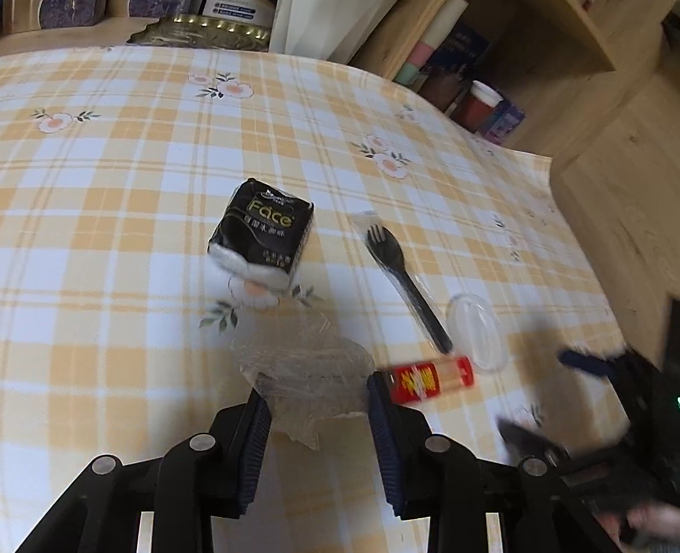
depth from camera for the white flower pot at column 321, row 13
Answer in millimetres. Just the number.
346
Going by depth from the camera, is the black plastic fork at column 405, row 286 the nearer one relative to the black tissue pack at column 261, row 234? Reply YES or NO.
NO.
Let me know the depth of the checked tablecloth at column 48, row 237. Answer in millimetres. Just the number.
133
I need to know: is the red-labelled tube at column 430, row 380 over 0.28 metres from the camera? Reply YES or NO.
NO.
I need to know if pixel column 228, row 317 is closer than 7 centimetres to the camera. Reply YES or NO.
NO.
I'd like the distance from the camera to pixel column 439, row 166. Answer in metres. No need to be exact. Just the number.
0.38
